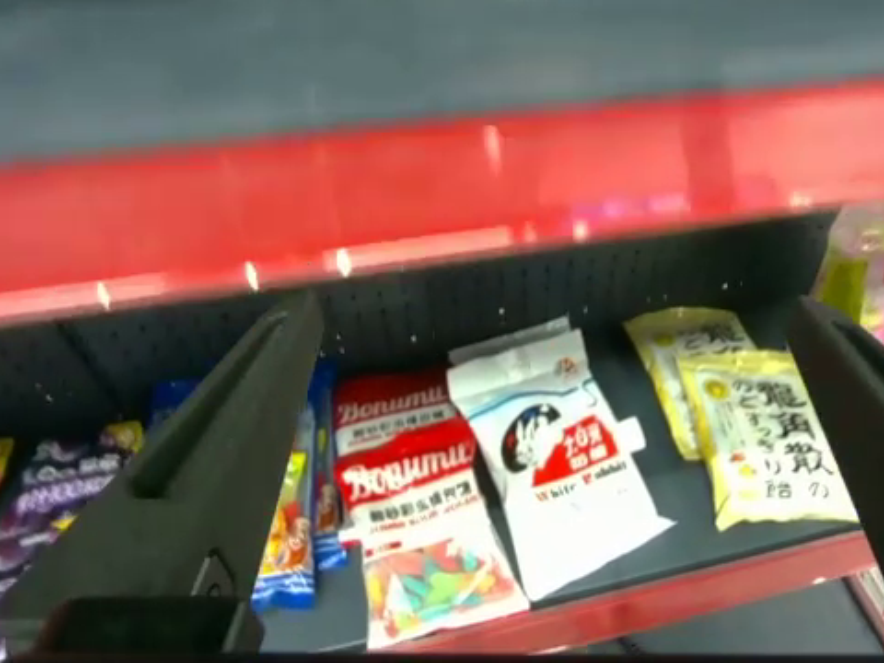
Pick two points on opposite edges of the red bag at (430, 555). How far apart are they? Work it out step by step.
True size ~ 16.8 cm
Edge pixels: (398, 435), (449, 627)
Apparent size = sqrt((449 - 398)**2 + (627 - 435)**2) = 199 px
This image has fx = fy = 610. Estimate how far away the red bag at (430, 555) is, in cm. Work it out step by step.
Depth = focal length * true size / apparent size = 610 * 16.8 / 199 = 51.5 cm
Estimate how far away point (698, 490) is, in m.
0.562
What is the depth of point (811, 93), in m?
0.194
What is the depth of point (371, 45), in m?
0.223
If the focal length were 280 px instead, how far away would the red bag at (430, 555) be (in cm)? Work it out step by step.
Depth = focal length * true size / apparent size = 280 * 16.8 / 199 = 23.6 cm
